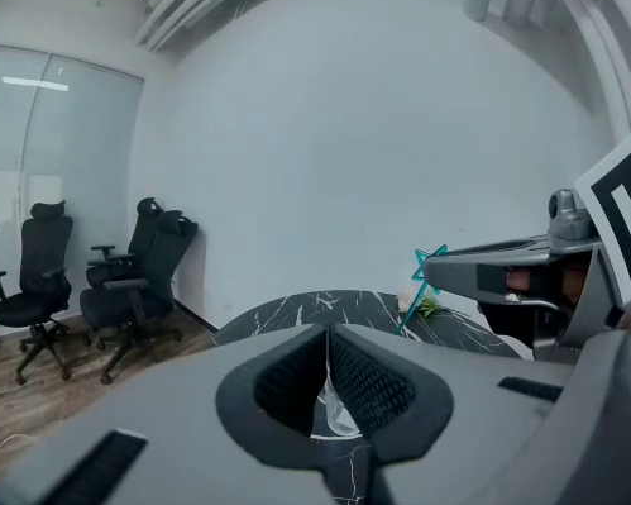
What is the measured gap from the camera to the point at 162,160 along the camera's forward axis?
1.53 m

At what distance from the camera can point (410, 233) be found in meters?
0.71

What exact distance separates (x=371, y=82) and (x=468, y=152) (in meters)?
0.52

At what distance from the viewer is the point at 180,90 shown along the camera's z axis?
132.5 cm

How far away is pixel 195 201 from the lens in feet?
4.34

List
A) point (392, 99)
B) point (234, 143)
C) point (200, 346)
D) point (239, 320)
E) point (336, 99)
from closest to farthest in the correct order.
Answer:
point (239, 320)
point (392, 99)
point (336, 99)
point (234, 143)
point (200, 346)

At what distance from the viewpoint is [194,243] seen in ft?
4.63

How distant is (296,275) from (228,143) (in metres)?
0.95

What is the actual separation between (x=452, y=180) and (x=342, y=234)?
0.51 meters

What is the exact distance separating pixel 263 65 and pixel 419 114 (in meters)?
1.02

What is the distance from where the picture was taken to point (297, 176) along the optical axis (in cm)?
89.2

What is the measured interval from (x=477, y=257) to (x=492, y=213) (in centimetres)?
71.7

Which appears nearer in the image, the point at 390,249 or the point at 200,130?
the point at 390,249

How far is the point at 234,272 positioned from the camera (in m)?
1.23

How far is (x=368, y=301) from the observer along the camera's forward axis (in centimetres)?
70.9

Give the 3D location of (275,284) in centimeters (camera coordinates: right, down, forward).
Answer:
(-22.9, 18.0, 107.7)

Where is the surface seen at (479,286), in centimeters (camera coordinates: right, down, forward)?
(11.4, 2.7, 10.8)

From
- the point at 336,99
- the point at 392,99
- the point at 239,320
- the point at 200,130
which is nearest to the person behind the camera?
the point at 239,320

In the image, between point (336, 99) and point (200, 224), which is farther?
point (200, 224)

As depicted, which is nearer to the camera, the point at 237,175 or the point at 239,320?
the point at 239,320

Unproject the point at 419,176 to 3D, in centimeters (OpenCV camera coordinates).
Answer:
(40.5, -29.2, 65.0)

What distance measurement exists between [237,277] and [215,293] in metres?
0.32

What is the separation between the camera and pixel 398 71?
0.58 m
